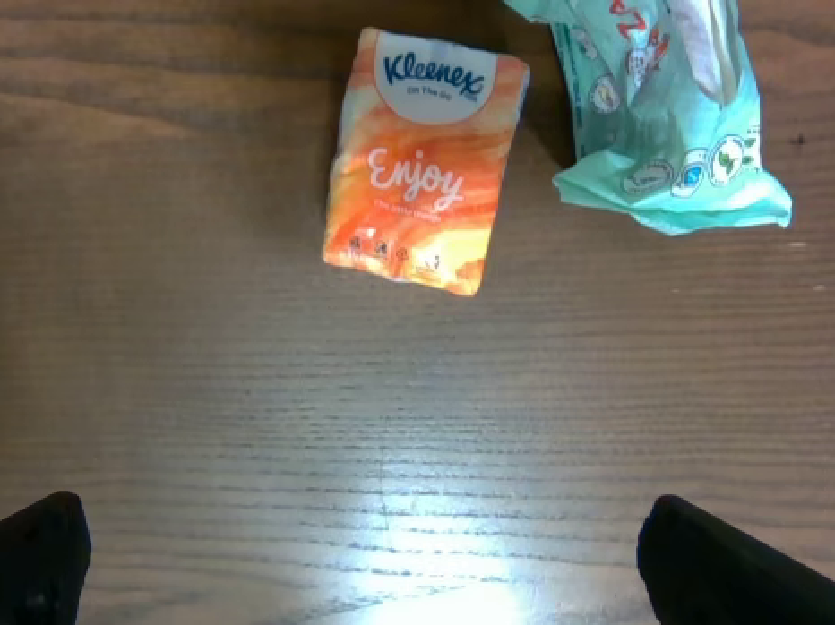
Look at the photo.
Query: Moving from the teal packet at (667, 169) to the orange Kleenex tissue pack, does the horizontal pixel coordinate increase?
Result: no
Query: Hauling the teal packet at (667, 169) over to the orange Kleenex tissue pack, which side of the teal packet at (667, 169) is the trailing side, right or left?
Result: right
